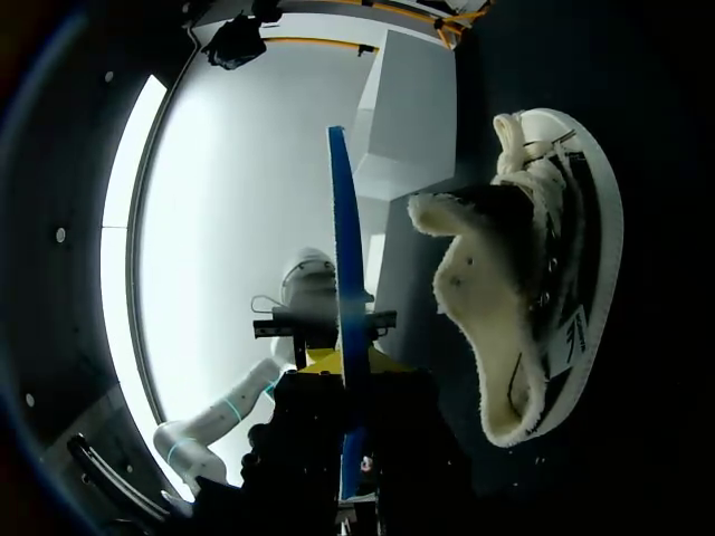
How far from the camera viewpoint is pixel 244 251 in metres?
1.365

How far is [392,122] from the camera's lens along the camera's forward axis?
0.302 metres

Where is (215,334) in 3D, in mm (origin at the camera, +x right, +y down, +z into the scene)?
(-1006, 481, 1379)

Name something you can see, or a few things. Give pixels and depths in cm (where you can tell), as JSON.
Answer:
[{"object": "insole", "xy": [344, 280], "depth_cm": 8.7}, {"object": "shoe", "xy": [536, 280]}]

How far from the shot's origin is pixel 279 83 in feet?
4.098

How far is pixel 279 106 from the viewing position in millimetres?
1282

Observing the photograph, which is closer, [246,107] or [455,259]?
[455,259]

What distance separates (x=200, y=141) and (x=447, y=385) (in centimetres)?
189.0

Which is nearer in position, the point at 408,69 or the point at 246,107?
the point at 408,69

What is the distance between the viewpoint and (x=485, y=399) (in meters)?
0.142

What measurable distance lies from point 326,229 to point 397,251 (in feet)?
3.131

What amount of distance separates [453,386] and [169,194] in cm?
187.4

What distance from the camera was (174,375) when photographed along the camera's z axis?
1323mm

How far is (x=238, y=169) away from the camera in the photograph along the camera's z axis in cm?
130.3

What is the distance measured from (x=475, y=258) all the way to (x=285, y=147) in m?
1.509

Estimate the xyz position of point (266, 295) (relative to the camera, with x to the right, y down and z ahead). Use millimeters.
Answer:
(-587, 188, 1408)

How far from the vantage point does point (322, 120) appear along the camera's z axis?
1335mm

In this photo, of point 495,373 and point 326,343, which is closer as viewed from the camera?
point 495,373
